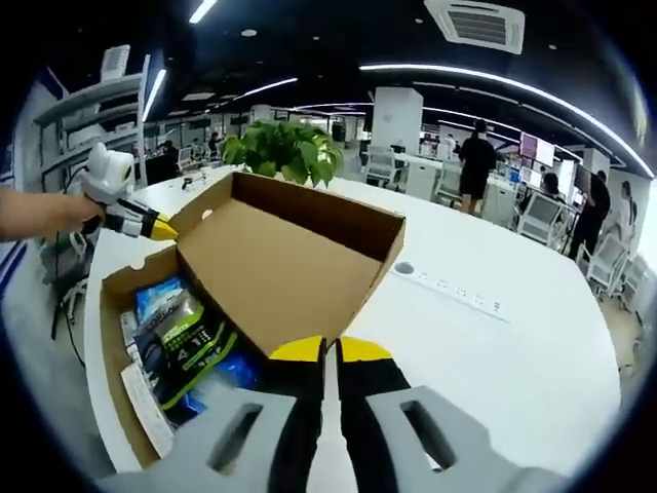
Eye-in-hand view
I'm wondering how far the surface at (x=144, y=278) is from the surface at (x=373, y=97). I need it in millimetres. Return JSON. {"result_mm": 6323}
Give the pixel coordinates of a potted plant. Return JSON. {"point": [282, 154]}
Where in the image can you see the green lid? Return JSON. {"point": null}
